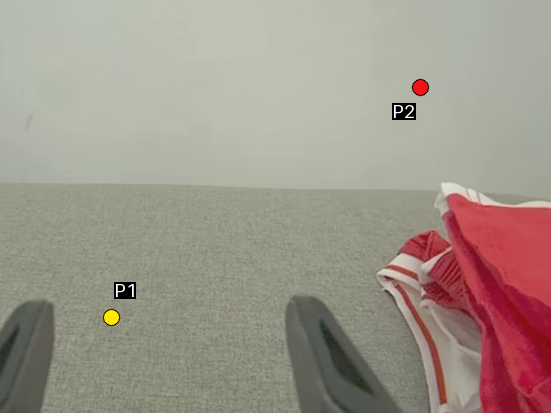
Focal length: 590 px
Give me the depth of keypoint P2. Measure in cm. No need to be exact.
65 cm.

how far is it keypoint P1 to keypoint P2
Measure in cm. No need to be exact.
46 cm.

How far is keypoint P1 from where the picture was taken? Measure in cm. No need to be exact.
29 cm.

